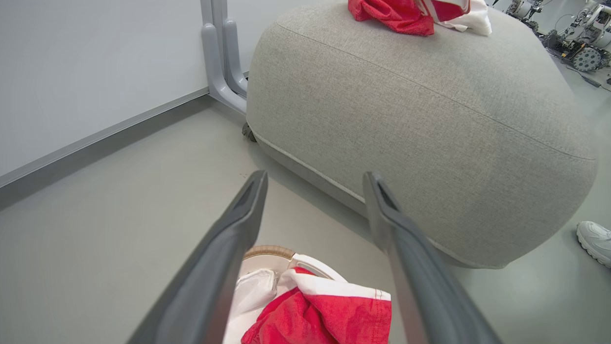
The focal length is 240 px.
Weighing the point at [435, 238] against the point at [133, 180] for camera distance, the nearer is the point at [435, 238].
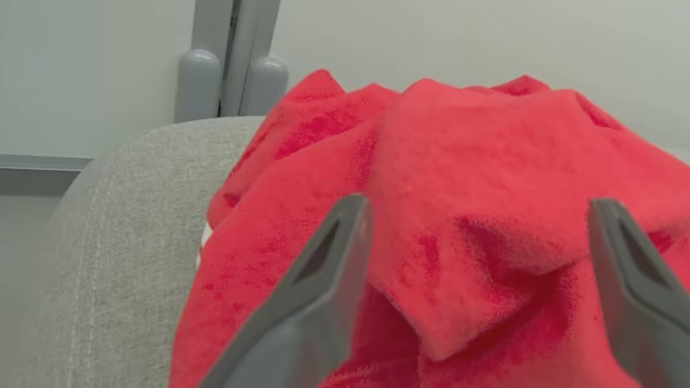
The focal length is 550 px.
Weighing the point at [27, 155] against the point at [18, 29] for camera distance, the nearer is the point at [18, 29].
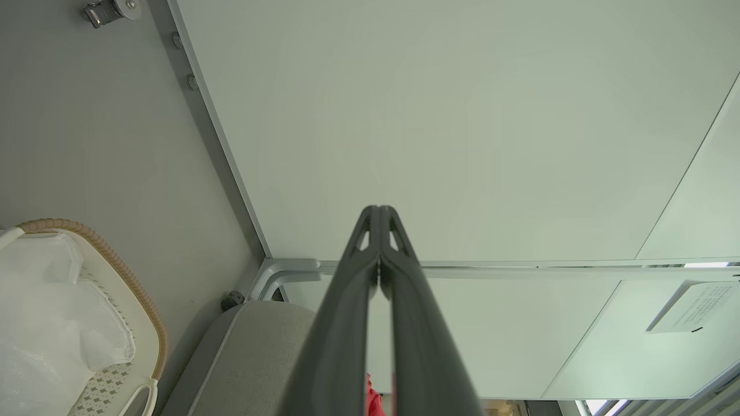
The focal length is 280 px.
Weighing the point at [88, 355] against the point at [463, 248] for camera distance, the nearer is the point at [88, 355].
